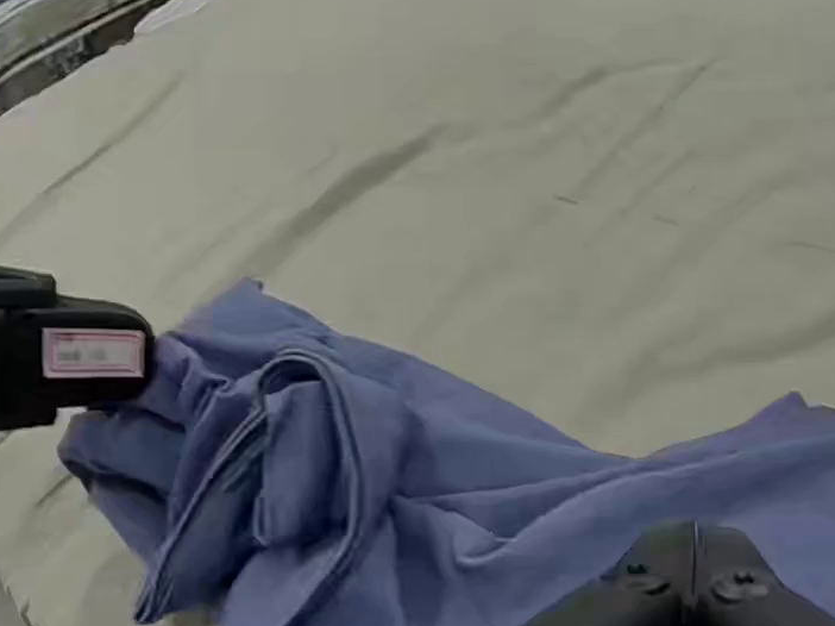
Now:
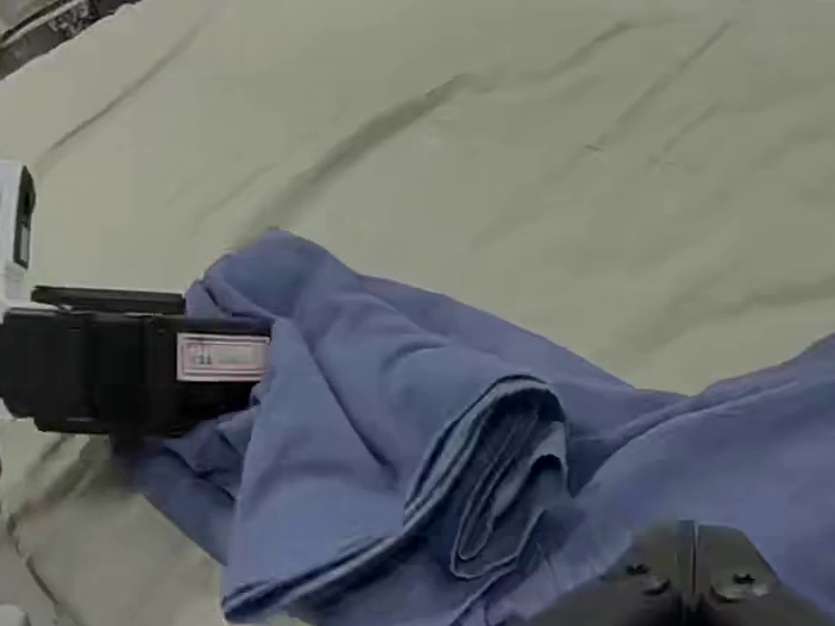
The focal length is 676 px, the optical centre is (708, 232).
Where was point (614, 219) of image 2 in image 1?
[584, 272]
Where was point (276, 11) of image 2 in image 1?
[261, 54]
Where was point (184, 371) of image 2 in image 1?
moved
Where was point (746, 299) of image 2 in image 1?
[713, 353]
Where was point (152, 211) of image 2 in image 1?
[137, 261]
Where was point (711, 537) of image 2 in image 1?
on the gripper
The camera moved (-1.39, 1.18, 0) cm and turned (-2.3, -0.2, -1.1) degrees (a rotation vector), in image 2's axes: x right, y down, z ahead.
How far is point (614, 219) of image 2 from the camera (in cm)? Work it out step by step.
In image 1: (584, 272)
Lens distortion: small
Without the rotation = (584, 272) rotated by (2.3, 0.2, 1.1) degrees = (586, 242)
Shift in x = 586 - 614 = -28 px
Pixels from centre = 586 - 708 = -122 px
Depth = (focal length · move right - pixels from centre · move ahead) / shift = (676 · (-1.39) - (-122) · 0) / (-28) = (-939.64 - 0) / (-28) = -939.64 / (-28) = 33.6 cm
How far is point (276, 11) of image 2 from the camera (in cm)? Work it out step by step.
In image 1: (261, 54)
Lens distortion: too large to triangulate
Depth by eye ≈ 63.9 cm
